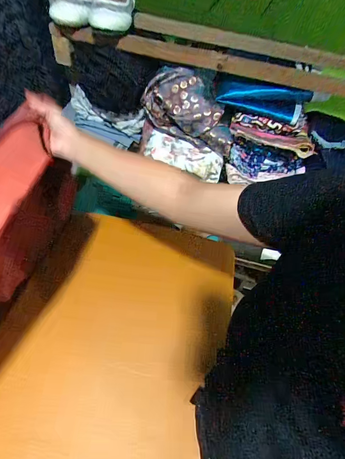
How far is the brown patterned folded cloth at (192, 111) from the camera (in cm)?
63.8
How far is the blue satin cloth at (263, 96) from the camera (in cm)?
61.6
